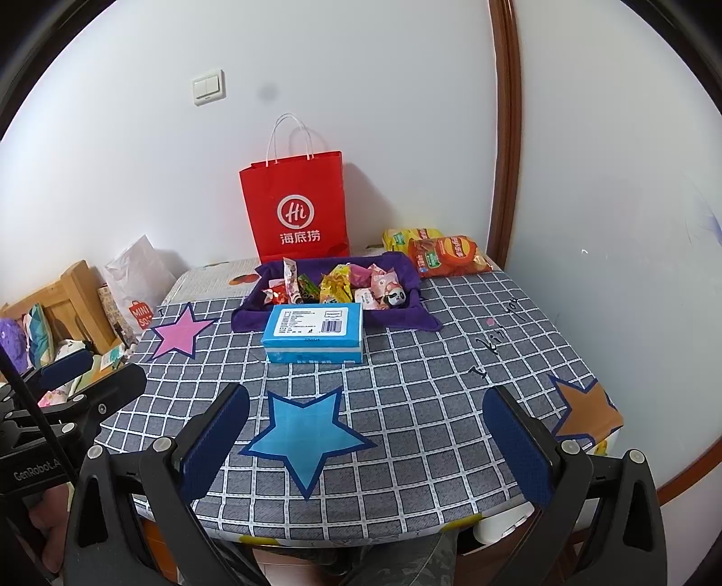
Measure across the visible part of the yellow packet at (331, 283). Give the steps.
True span ≈ 6.0 cm
Edge pixels: (320, 284), (350, 283)
Span in pixels = sqrt((350 - 320)^2 + (284 - 283)^2) = 30 px
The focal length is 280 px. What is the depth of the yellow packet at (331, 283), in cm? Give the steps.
Depth = focal length * true span / span in pixels = 280 * 6.0 / 30 = 56.0 cm
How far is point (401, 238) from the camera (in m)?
0.692
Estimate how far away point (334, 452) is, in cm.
31.1
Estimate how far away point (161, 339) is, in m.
0.483
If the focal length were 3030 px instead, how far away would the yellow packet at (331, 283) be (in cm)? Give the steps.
Depth = focal length * true span / span in pixels = 3030 * 6.0 / 30 = 606.0 cm
